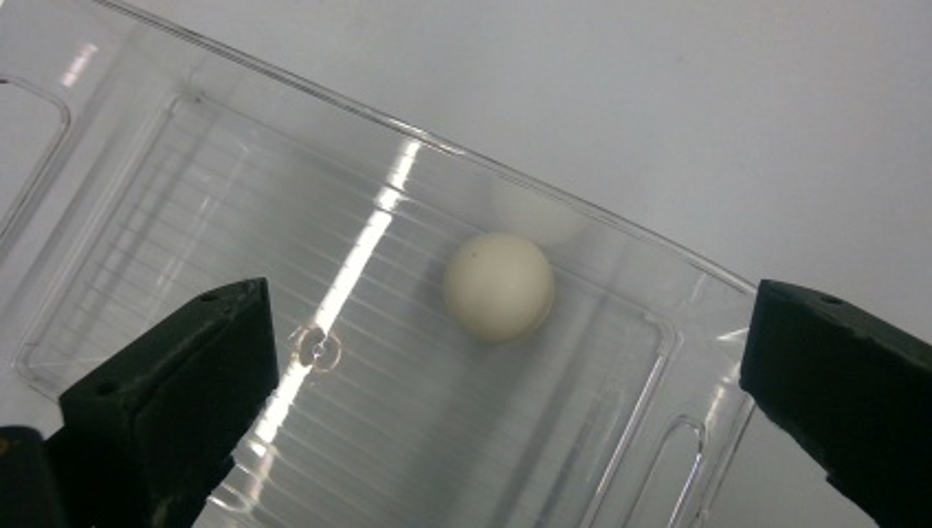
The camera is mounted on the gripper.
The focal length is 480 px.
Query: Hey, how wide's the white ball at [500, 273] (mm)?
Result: 40
